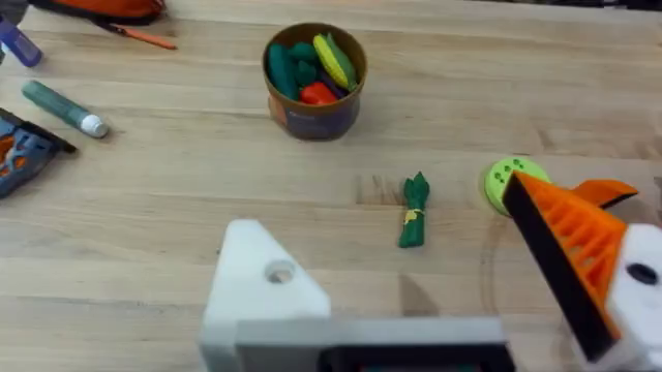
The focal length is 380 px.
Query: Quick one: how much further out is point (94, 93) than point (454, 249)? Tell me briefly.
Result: Point (94, 93) sits 11.9 centimeters further back.
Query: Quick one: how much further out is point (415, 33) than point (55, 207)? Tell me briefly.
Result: Point (415, 33) sits 25.6 centimeters further back.
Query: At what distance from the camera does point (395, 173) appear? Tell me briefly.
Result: Maybe 59.2 centimeters.
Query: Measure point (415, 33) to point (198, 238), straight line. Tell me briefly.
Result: It comes to 59.1 centimeters.
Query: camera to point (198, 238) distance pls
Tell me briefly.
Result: Its depth is about 51.5 centimeters.
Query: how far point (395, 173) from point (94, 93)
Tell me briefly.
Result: Close to 52.8 centimeters.
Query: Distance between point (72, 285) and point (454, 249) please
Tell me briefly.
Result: It's about 49.9 centimeters.
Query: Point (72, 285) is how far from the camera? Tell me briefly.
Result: Around 46.9 centimeters.
